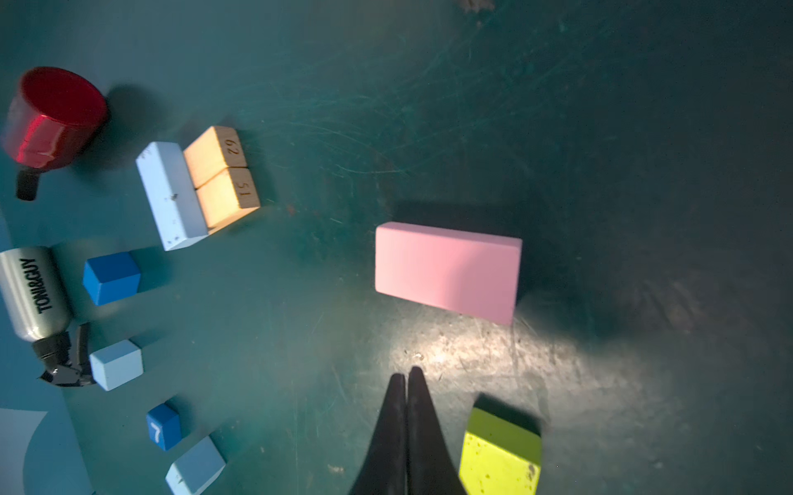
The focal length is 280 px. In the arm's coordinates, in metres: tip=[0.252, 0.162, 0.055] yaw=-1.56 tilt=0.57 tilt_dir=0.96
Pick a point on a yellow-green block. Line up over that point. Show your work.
Yellow-green block: at (500, 454)
Going straight down, the gripper lands at: (440, 325)
Error right in the picture ≈ 0.031 m
Error up in the picture ≈ -0.040 m
Picture right, in the arm's axes = (cos(yaw), sin(yaw)) = (cos(-1.56), sin(-1.56)) = (0.011, -1.000)
Picture up, in the arm's axes = (-sin(yaw), cos(yaw)) = (1.000, 0.011)
Move = error right × picture right + error up × picture up = 0.031 × (0.011, -1.000) + (-0.040) × (1.000, 0.011) = (-0.040, -0.031) m
New position = tip + move = (0.252, 0.162) + (-0.040, -0.031) = (0.212, 0.131) m
Distance to move = √((-0.040)² + (-0.031)²) = 0.051 m
Lined up to begin with (within 0.02 m)? 0.051 ≥ 0.02, so no
